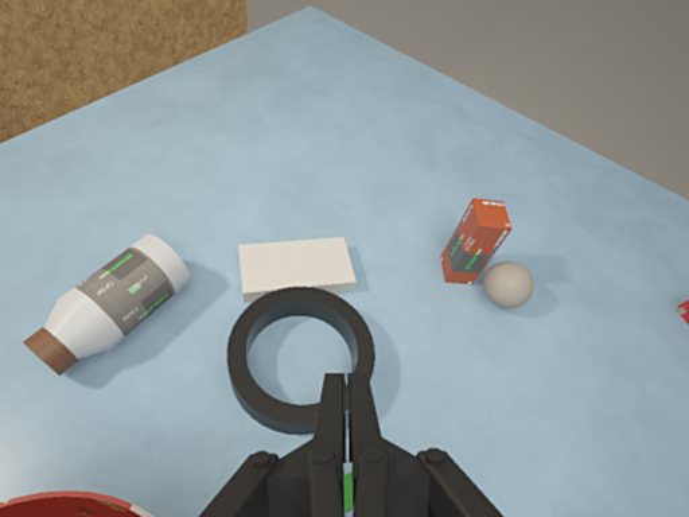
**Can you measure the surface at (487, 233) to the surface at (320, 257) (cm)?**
13

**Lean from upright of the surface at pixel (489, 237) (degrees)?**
0

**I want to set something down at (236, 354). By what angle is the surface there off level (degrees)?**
0

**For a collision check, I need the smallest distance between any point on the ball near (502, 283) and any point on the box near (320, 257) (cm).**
11

